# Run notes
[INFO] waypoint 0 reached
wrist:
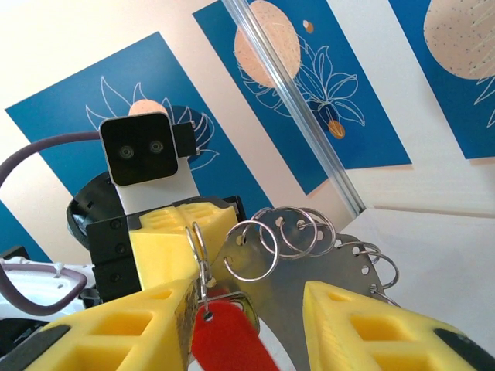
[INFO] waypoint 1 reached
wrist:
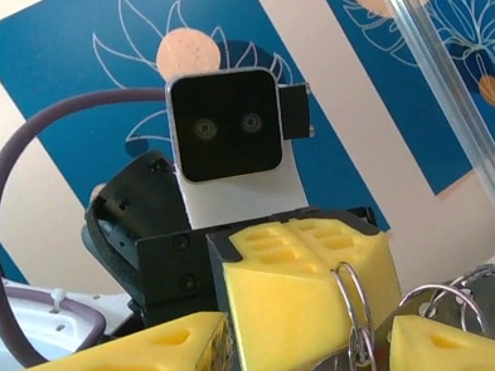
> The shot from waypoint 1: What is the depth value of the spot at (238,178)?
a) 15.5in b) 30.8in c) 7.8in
c)
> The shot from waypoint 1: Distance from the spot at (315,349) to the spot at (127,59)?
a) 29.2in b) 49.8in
a)
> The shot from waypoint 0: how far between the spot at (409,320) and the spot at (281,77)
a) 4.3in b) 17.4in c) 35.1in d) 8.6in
c)
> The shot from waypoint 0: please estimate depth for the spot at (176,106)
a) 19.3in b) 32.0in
b)
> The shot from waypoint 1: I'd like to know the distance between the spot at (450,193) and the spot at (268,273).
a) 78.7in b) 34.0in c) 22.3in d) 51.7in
b)
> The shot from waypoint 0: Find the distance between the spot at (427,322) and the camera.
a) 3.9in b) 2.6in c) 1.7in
b)
